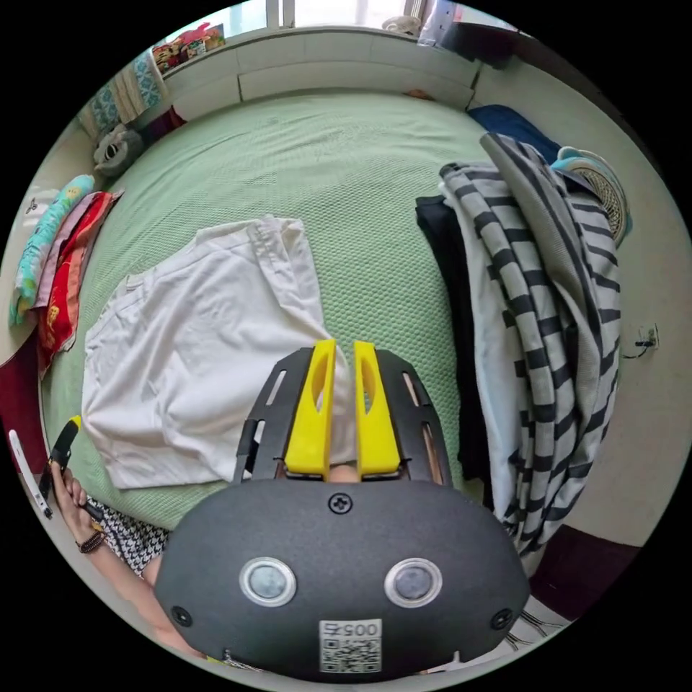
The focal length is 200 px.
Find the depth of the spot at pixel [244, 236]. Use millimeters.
254 mm

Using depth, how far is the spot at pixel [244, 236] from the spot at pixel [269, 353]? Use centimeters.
18.9 cm

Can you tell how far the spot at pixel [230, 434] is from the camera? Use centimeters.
21.9 cm

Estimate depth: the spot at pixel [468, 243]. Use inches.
5.6 in

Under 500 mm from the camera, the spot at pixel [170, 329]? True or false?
True

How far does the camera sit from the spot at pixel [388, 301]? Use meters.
0.252 m

